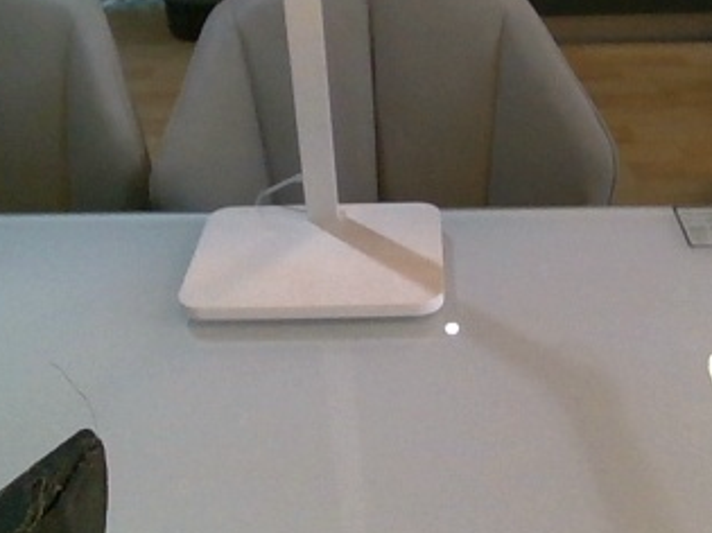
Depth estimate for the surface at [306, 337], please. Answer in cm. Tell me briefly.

73.5 centimetres, roughly.

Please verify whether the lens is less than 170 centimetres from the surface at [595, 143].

Yes.

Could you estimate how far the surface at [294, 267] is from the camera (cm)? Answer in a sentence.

The depth is 78.2 centimetres.

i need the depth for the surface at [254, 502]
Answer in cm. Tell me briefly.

58.2 centimetres from the camera.

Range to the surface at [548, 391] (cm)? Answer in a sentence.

It's about 65.9 centimetres away.

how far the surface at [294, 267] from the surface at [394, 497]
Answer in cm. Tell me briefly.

About 26.2 centimetres.

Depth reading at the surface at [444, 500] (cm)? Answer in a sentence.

It's roughly 57.5 centimetres from the lens.

